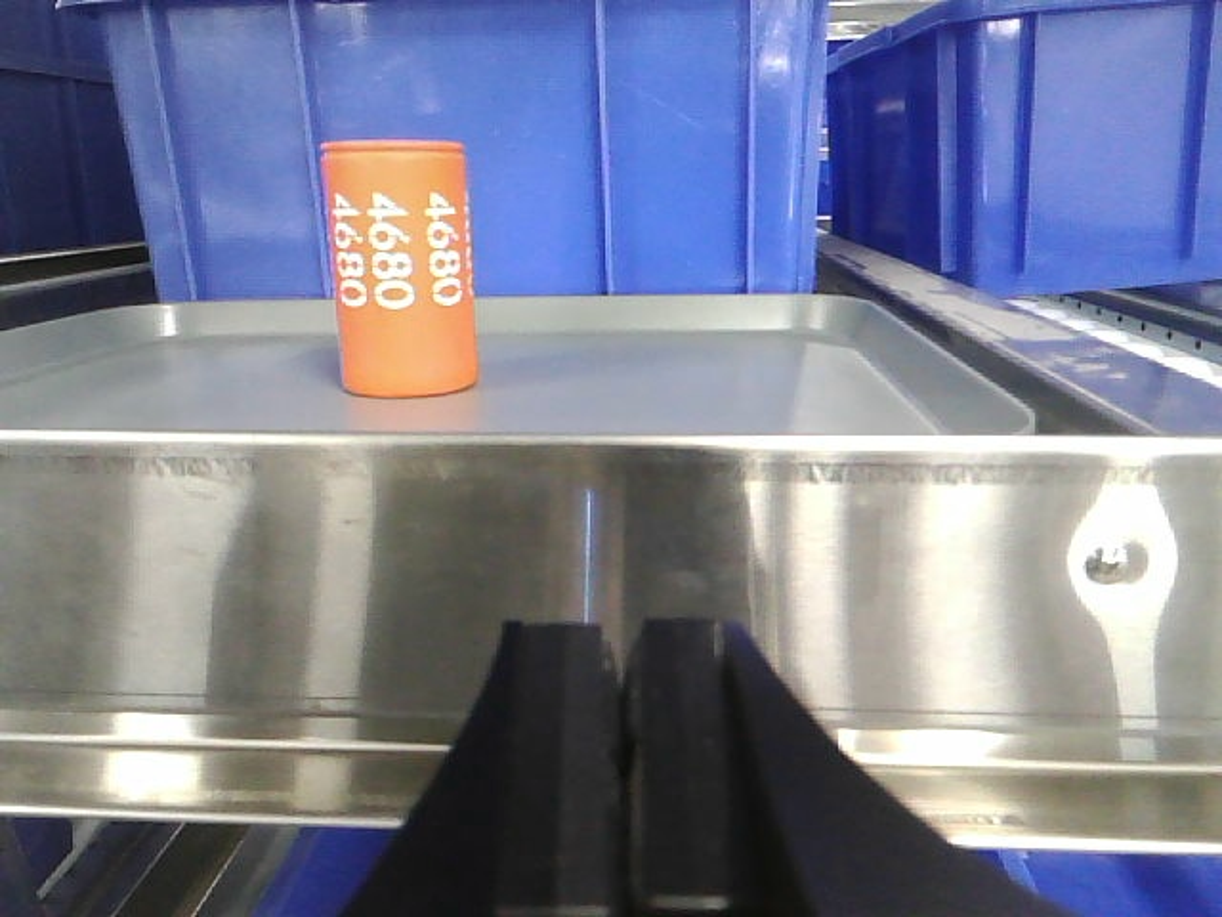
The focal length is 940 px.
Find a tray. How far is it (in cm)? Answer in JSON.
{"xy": [575, 363], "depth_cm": 36.6}
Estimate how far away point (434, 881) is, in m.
0.070
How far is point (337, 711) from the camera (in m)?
0.215
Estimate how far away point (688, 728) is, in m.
0.092
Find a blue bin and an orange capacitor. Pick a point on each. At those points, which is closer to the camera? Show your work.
Blue bin: at (1028, 144), depth: about 54.1 cm
Orange capacitor: at (396, 191), depth: about 28.8 cm
Depths: 28.8 < 54.1
Answer: orange capacitor
